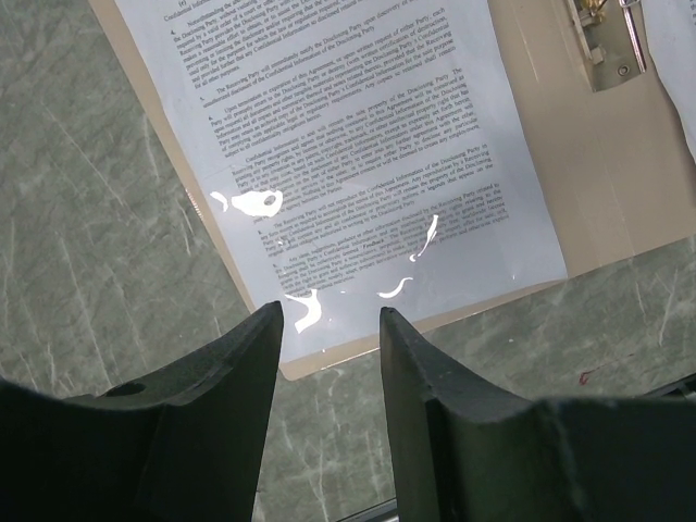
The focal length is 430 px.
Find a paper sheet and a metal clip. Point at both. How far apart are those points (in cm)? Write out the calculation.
Paper sheet: pixel (349, 131), depth ≈ 27.1 cm
Metal clip: pixel (605, 26), depth ≈ 24.0 cm
Gap in the image plane ≈ 15.4 cm
Depth gap = 27.1 − 24.0 = 3.1 cm
Distance = √(gap in the image plane² + depth gap²) = √(15.4² + 3.1²) = 15.7 cm
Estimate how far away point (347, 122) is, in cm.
26.9
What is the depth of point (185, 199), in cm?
29.9
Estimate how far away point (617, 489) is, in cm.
2.9
